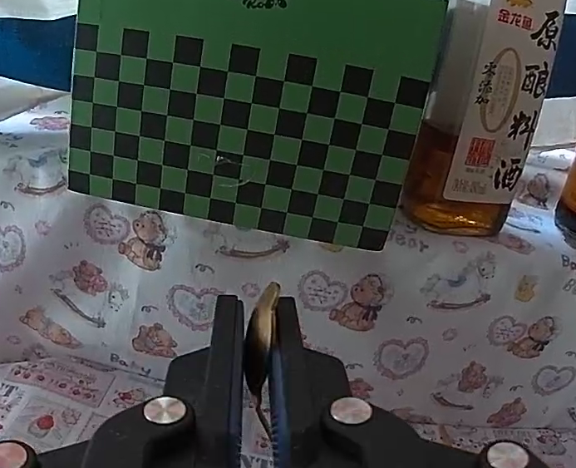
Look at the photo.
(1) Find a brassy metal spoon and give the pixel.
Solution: (265, 331)
